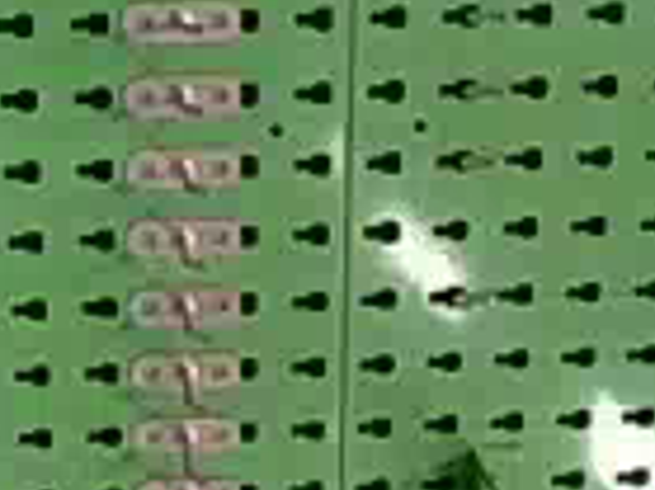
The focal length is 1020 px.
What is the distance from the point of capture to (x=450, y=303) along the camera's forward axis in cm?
76.6

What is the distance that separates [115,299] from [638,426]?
1.317ft

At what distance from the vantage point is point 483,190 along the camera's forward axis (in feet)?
2.423

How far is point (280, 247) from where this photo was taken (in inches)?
28.37

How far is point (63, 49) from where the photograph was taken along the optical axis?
0.651 metres

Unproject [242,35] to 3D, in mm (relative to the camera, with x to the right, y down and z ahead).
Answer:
(-57, -140, 673)

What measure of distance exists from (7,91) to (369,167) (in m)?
0.258

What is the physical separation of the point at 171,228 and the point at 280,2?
0.170 metres

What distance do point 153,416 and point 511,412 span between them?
0.872 ft

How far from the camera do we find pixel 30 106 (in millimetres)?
682

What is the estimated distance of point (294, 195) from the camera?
0.712 m

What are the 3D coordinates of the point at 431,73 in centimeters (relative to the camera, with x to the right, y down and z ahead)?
(6.7, -11.7, 70.6)

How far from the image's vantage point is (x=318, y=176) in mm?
711

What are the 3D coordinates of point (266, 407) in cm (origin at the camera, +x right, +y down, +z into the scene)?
(-4.7, 11.8, 75.3)

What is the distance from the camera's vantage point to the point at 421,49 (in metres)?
0.701

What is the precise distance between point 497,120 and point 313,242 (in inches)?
5.97

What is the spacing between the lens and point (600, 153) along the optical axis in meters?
0.761
